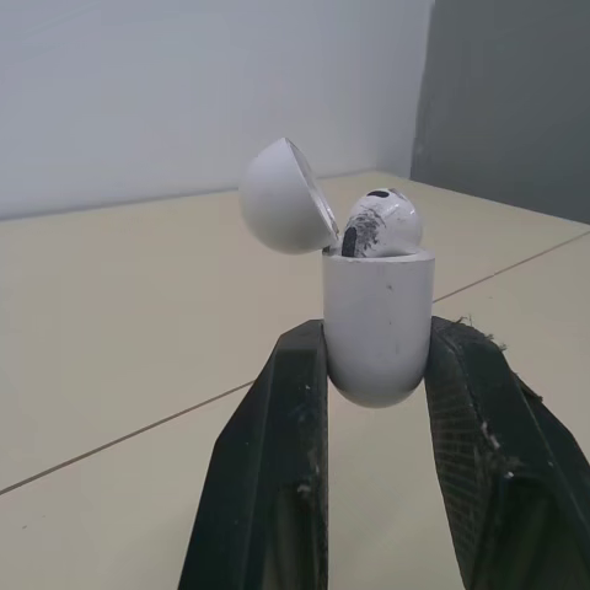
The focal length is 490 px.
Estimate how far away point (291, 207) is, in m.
0.08
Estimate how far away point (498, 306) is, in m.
0.39
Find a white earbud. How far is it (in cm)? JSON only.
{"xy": [384, 221], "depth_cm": 8.2}
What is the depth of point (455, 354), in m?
0.08
